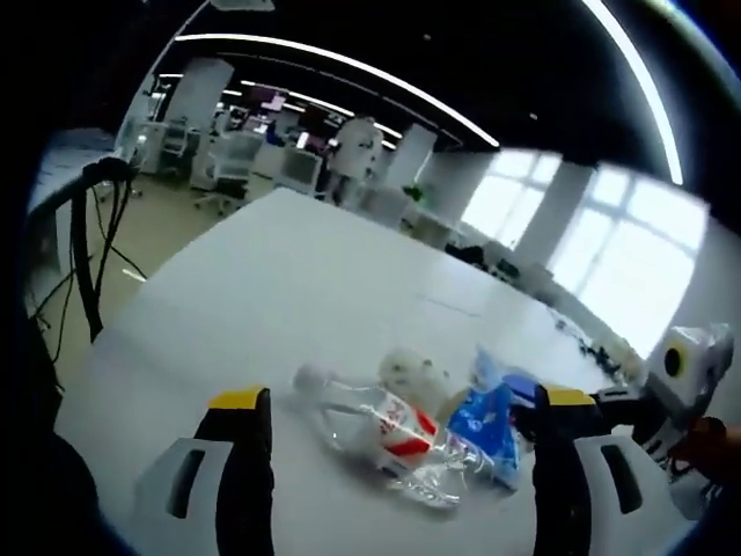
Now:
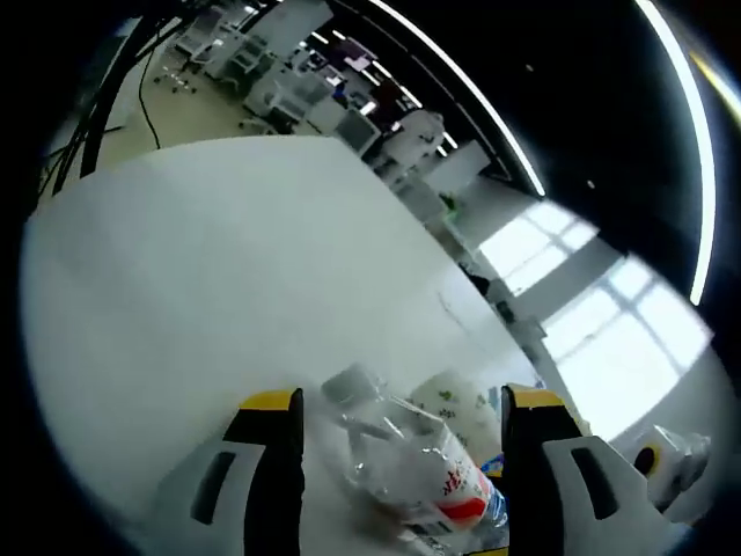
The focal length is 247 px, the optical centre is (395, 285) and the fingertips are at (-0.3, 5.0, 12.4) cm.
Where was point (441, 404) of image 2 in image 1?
[395, 376]
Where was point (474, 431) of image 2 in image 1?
[425, 389]
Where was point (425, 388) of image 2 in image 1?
[384, 367]
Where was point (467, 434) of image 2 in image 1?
[417, 394]
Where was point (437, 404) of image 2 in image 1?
[392, 377]
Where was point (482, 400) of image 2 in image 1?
[429, 364]
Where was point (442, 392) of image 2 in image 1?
[393, 366]
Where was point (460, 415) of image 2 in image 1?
[409, 380]
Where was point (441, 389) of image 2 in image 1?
[392, 365]
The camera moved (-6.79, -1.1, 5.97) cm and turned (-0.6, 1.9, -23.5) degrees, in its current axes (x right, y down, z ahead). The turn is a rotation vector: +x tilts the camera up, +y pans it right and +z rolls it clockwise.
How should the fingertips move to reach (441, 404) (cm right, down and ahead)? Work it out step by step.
In image 1: (395, 376)
Lens distortion: too large to triangulate
Depth ≈ 15.8 cm
Right of the camera ≈ 3.3 cm
Down from the camera ≈ 8.4 cm
From the fingertips = (right, down, depth) − fingertips = (3.3, 8.4, 15.8) − (-0.3, 5.0, 12.4) = (3.6, 3.4, 3.4) cm
Would closing now pinch that exact spot? no
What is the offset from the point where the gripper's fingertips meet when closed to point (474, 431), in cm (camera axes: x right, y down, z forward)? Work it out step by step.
In image 1: (425, 389)
Lens distortion: too large to triangulate
Depth ≈ 14.1 cm
Right of the camera ≈ 5.3 cm
Down from the camera ≈ 9.9 cm
From the fingertips = (right, down, depth) − fingertips = (5.3, 9.9, 14.1) − (-0.3, 5.0, 12.4) = (5.6, 4.9, 1.7) cm
Would closing now pinch that exact spot? no
